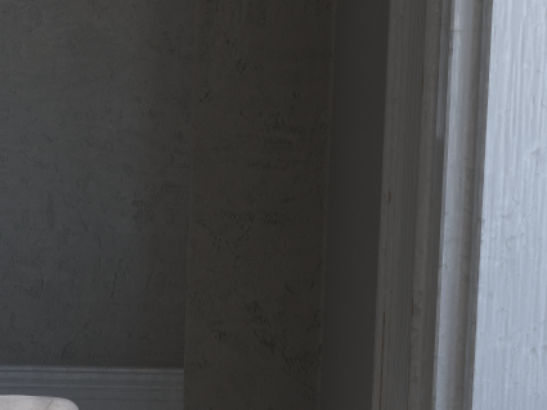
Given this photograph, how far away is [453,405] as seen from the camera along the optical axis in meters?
0.75

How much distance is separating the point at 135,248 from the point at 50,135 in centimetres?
56

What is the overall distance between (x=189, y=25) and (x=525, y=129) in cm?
399

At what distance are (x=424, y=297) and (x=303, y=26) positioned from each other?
91 centimetres

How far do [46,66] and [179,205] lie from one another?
2.49 feet

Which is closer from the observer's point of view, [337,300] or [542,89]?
[542,89]

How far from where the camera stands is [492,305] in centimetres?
73

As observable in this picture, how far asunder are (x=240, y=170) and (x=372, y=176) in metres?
0.44

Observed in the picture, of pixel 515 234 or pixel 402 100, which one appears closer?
pixel 515 234

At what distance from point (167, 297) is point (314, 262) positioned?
10.1ft

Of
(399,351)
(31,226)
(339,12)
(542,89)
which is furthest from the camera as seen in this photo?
(31,226)

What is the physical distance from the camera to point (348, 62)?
1.47 metres

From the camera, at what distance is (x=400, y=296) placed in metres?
0.86

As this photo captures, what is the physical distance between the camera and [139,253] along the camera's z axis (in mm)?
4667

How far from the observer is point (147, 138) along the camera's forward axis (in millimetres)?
4645

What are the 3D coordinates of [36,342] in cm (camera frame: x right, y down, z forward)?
(-96, 56, 466)

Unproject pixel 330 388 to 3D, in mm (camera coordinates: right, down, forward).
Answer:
(77, 250, 1541)

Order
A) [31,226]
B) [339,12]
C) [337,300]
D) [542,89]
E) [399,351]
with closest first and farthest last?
1. [542,89]
2. [399,351]
3. [337,300]
4. [339,12]
5. [31,226]

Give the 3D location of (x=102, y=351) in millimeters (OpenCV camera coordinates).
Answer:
(-697, 600, 4680)

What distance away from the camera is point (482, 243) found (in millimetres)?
731

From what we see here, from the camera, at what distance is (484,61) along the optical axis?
730mm

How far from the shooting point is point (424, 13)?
809 millimetres

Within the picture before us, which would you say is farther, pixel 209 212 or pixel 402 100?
pixel 209 212
